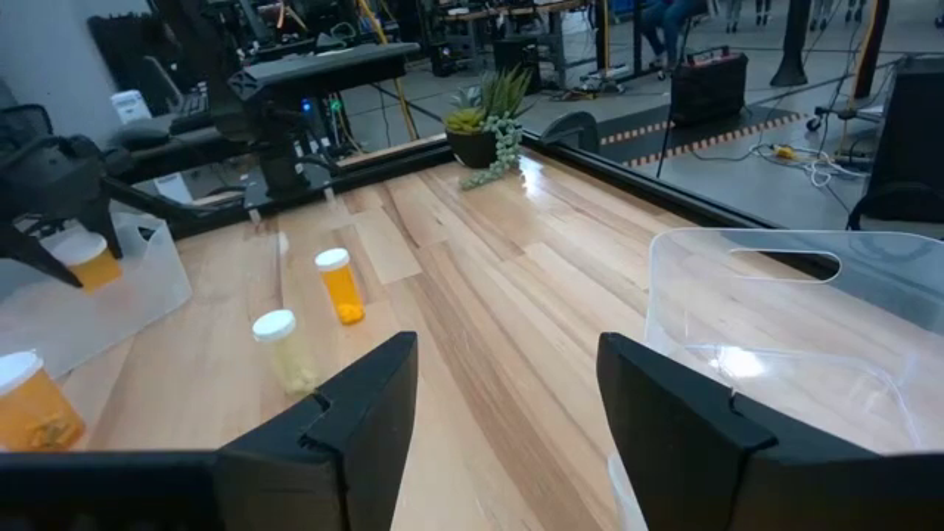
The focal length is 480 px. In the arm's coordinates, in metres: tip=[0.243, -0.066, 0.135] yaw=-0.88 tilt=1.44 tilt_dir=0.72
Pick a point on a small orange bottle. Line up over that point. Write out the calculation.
Small orange bottle: at (332, 263)
Where the gripper would land: below the image
Gap right in the image ≈ -0.135 m
Gap up in the image ≈ 0.244 m
Image right, in the arm's axes = (cos(yaw), sin(yaw)) = (cos(-0.88), sin(-0.88)) = (0.637, -0.771)
Image up, in the arm's axes = (-sin(yaw), cos(yaw)) = (0.771, 0.637)
Move = gap right × image right + gap up × image up = -0.135 × (0.637, -0.771) + 0.244 × (0.771, 0.637) = (0.102, 0.260) m
Target = tip + move = (0.243, -0.066) + (0.102, 0.260) = (0.345, 0.194) m
Length of the move = √(0.102² + 0.260²) = 0.279 m
Lined up already (within 0.02 m)? 0.279 ≥ 0.02, so no
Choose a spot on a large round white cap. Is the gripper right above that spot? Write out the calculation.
Large round white cap: at (24, 366)
Where the gripper would land: below the image
Gap right in the image ≈ -0.321 m
Gap up in the image ≈ 0.152 m
Image right, in the arm's axes = (cos(yaw), sin(yaw)) = (cos(-0.88), sin(-0.88)) = (0.637, -0.771)
Image up, in the arm's axes = (-sin(yaw), cos(yaw)) = (0.771, 0.637)
Move = gap right × image right + gap up × image up = -0.321 × (0.637, -0.771) + 0.152 × (0.771, 0.637) = (-0.087, 0.344) m
Target = tip + move = (0.243, -0.066) + (-0.087, 0.344) = (0.156, 0.278) m
Length of the move = √((-0.087)² + 0.344²) = 0.355 m
Lined up (within 0.02 m)? 0.355 ≥ 0.02, so no
